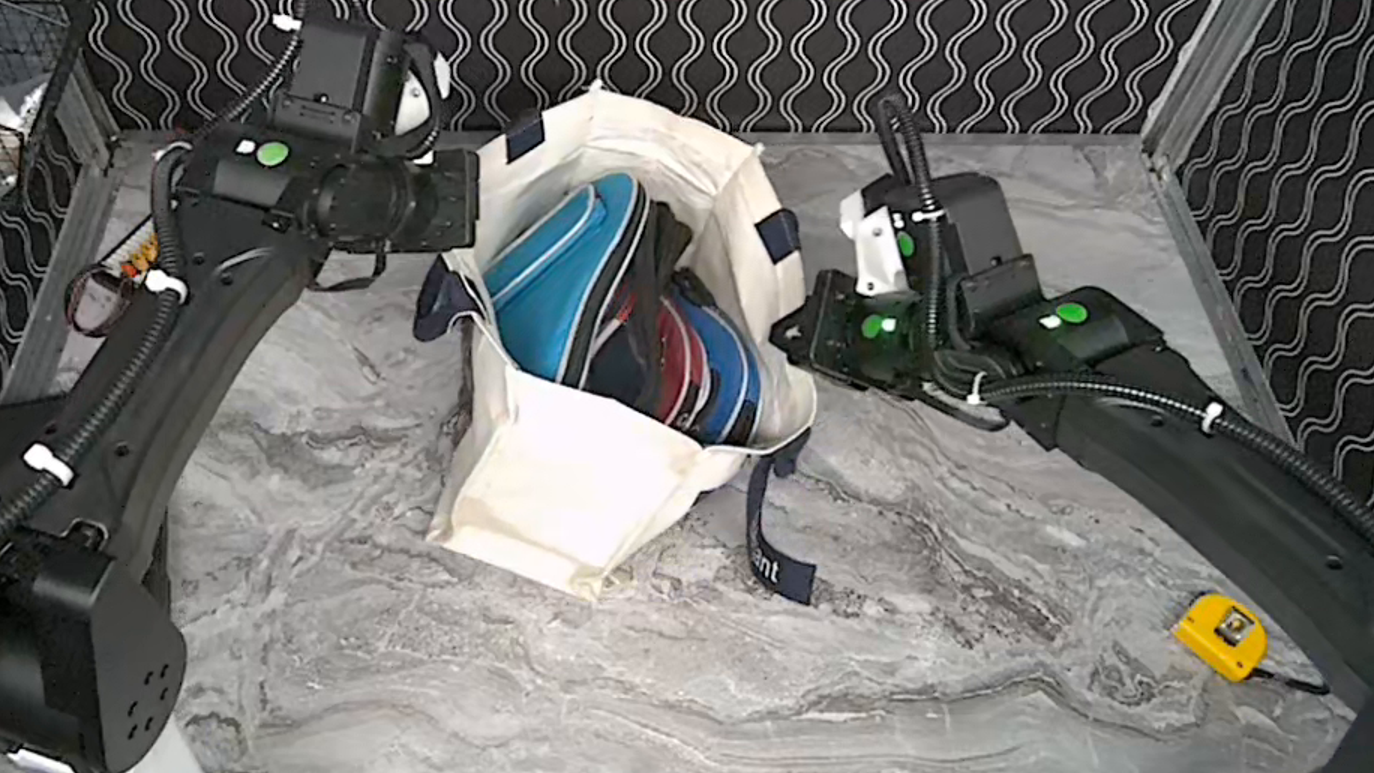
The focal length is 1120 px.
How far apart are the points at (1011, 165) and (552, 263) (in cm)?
59.6
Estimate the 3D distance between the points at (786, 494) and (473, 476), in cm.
30.6
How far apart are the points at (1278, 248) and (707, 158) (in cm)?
60.4
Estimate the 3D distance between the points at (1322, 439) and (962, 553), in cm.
37.2
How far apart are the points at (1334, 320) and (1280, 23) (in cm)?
29.6
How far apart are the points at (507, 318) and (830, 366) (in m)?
0.27
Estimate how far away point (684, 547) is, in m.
0.94
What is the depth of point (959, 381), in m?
0.61
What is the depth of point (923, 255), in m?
0.65
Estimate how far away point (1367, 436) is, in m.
0.94
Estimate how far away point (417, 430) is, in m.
1.01
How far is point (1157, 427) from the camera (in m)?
0.53
